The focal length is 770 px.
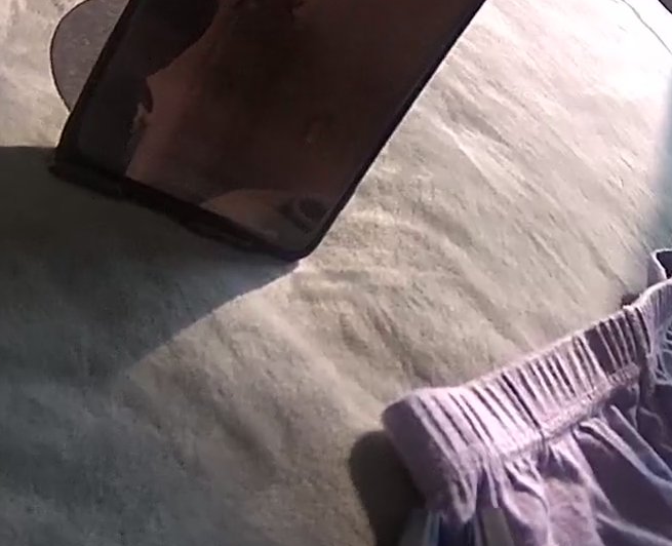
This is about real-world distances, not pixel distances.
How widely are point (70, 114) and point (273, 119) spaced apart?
0.055 meters

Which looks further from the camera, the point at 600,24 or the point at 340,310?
the point at 600,24

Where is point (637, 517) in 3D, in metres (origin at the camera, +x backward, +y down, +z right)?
(-0.193, 0.067, 0.083)

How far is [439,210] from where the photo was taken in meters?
0.260

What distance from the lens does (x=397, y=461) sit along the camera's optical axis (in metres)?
0.173

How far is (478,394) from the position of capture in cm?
19.1

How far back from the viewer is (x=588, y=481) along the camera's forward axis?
19.2cm

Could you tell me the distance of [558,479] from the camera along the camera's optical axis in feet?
0.612

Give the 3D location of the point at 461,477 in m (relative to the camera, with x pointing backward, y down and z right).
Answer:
(-0.165, 0.045, 0.027)

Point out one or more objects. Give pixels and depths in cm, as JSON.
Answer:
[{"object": "purple trousers", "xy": [603, 473], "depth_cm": 19.9}]

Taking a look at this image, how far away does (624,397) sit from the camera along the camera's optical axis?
0.231 metres

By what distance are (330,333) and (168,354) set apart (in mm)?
49

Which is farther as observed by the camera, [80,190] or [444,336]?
[444,336]

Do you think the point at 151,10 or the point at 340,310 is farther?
the point at 340,310

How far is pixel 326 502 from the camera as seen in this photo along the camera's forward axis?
15.5cm

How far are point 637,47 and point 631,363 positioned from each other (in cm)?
65.8

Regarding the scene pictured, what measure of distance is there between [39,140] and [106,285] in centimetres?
4.5

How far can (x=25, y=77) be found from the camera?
0.188 m
